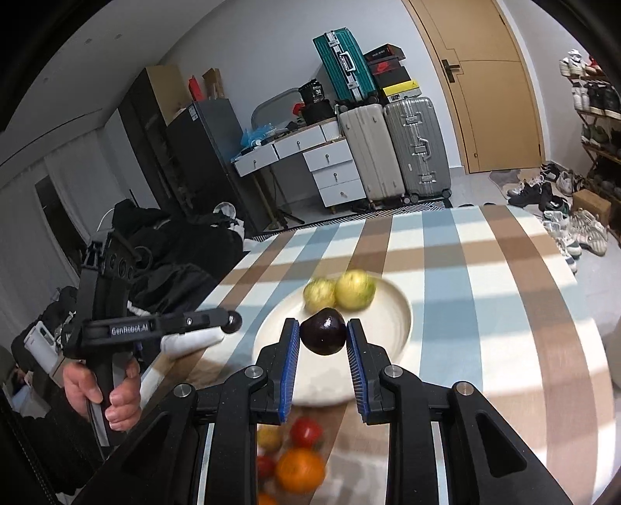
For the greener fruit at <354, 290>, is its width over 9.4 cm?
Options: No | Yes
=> No
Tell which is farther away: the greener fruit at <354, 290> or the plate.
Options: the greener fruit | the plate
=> the greener fruit
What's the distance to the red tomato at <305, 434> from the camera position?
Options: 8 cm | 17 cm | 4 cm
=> 17 cm
